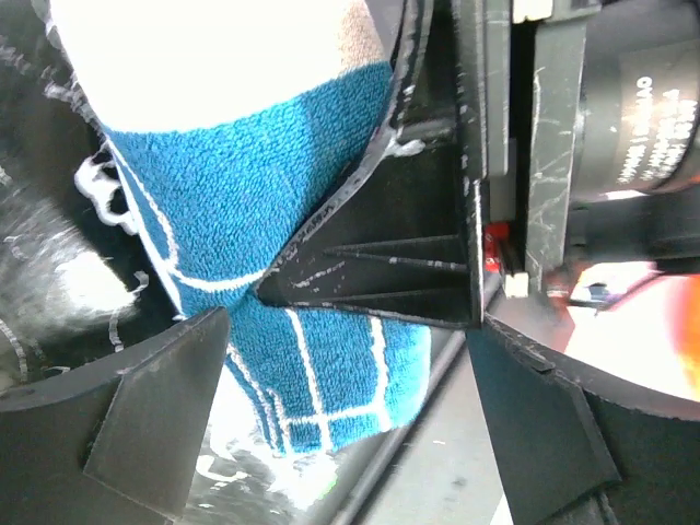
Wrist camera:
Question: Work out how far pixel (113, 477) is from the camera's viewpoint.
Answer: 7.9 centimeters

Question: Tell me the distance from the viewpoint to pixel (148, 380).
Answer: 9.2 centimeters

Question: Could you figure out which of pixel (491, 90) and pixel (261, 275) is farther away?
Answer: pixel (261, 275)

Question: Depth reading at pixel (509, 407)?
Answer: 11.1 centimeters

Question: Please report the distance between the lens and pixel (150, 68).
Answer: 11.6 centimeters

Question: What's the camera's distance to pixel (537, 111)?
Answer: 9.5 centimeters

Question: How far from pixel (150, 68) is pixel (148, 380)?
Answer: 8.3 centimeters

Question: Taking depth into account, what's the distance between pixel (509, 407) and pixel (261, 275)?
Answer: 8.2 centimeters

